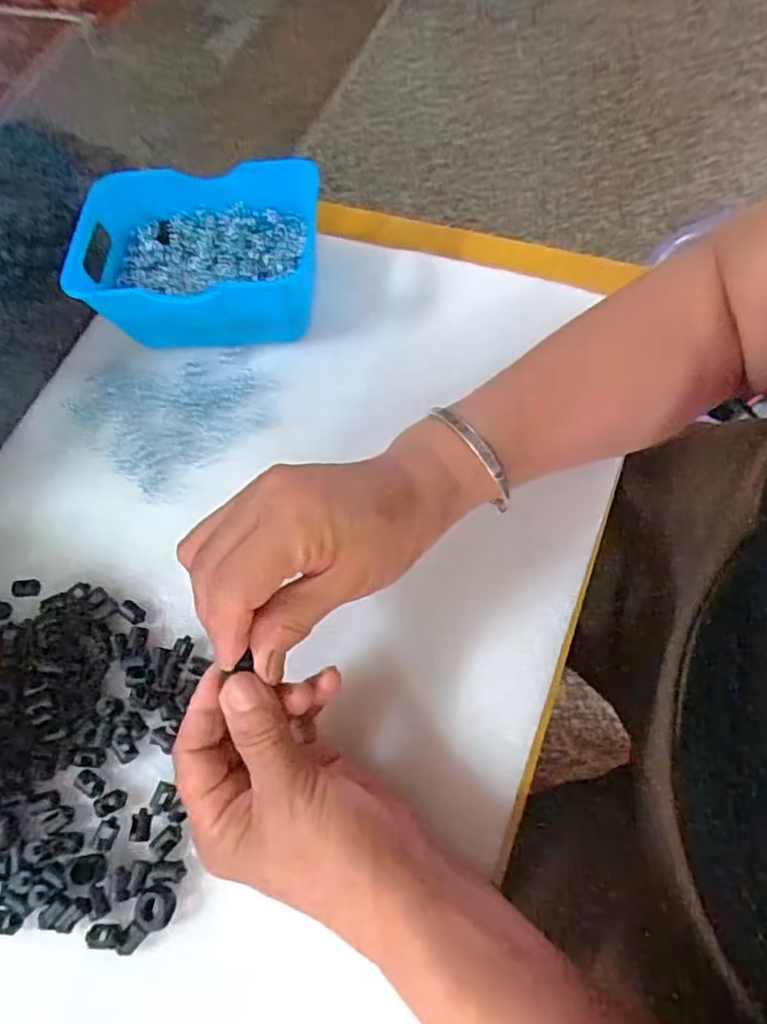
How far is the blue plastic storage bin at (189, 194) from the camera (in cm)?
41.6
